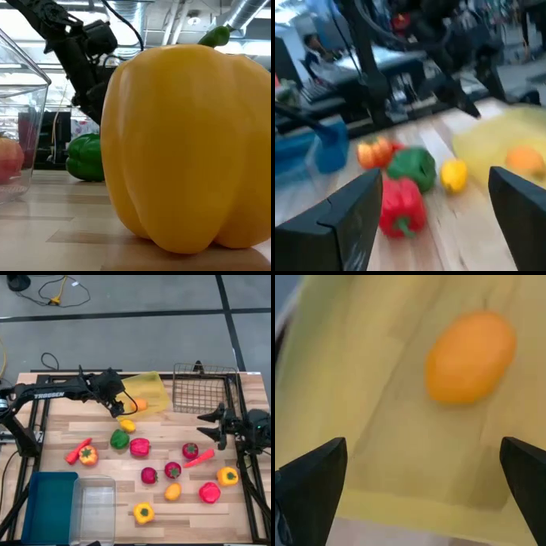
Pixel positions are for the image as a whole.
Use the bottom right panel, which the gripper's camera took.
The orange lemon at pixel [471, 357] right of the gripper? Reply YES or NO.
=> YES.
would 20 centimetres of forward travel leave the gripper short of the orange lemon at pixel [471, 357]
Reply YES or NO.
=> NO.
